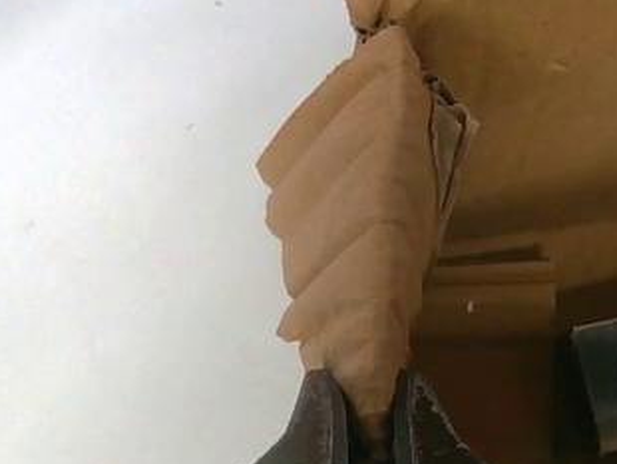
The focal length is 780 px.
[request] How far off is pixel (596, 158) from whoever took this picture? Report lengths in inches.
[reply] Pixel (596, 158) sits about 10.1 in away.
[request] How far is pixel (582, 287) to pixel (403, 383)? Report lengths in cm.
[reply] My estimate is 19.6 cm.
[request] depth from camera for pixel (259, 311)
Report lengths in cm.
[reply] Roughly 33.6 cm from the viewpoint.
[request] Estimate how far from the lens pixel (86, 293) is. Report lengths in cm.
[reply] 34.3 cm or so.
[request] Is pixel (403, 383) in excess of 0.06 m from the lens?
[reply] yes
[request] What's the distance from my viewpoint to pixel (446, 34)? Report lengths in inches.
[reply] About 7.4 in.
